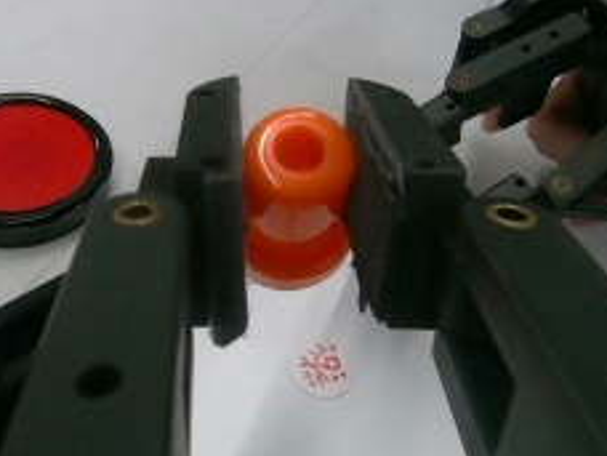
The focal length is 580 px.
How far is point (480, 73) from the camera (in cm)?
18.8
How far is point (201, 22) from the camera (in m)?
0.317
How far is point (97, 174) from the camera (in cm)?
21.3
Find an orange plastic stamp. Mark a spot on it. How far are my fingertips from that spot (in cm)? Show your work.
Where the fingertips would meet: pixel (278, 159), depth ≈ 10.8 cm
Orange plastic stamp: pixel (296, 145), depth ≈ 10.1 cm
Ahead = object depth - fingertip depth = 10.1 - 10.8 = -0.7 cm
Right of the fingertips ≈ 0.3 cm
Down from the fingertips ≈ -0.2 cm
Distance = √(ahead² + right² + down²) = √((-0.7)² + 0.3² + (-0.2)²) = 0.8 cm
